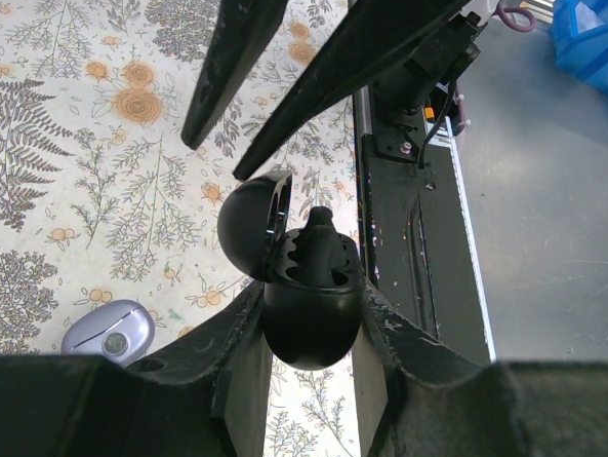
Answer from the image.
The z-distance from the camera to the black oval hinged case at [314, 322] is 96 mm.
The point at [505, 117] and the black stem at [323, 230] sit about 609 mm from each other.
How much farther the point at [505, 117] is than the point at [406, 77] from the camera: 122 mm.
